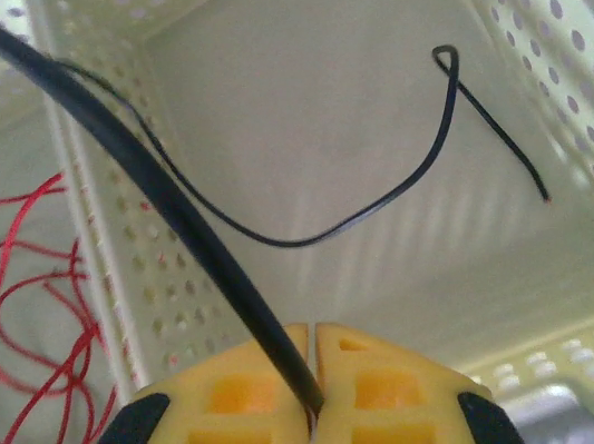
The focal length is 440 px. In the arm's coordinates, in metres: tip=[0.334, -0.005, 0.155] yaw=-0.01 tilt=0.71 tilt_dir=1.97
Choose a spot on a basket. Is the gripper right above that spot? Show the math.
Basket: pixel (271, 37)
Where the gripper would land: (393, 300)
Gap right in the picture ≈ -0.068 m
Gap up in the picture ≈ 0.155 m
Picture right, in the arm's axes = (cos(yaw), sin(yaw)) = (cos(-0.01), sin(-0.01)) = (1.000, -0.010)
Picture up, in the arm's axes = (-sin(yaw), cos(yaw)) = (0.010, 1.000)
Move = gap right × picture right + gap up × picture up = -0.068 × (1.000, -0.010) + 0.155 × (0.010, 1.000) = (-0.066, 0.156) m
Target = tip + move = (0.334, -0.005) + (-0.066, 0.156) = (0.268, 0.151) m
Length of the move = √((-0.066)² + 0.156²) = 0.169 m
Lined up (within 0.02 m)? 0.169 ≥ 0.02, so no
